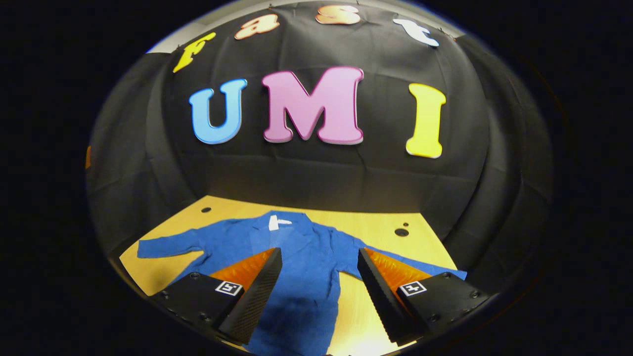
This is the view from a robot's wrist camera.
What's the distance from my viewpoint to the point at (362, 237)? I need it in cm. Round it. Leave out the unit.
46
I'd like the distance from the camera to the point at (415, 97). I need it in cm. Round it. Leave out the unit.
38
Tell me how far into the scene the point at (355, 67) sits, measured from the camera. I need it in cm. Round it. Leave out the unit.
38
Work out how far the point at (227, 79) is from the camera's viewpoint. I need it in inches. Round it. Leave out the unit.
17
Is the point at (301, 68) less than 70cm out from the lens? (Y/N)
Y
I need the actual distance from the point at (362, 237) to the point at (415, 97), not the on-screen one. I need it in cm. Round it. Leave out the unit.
56
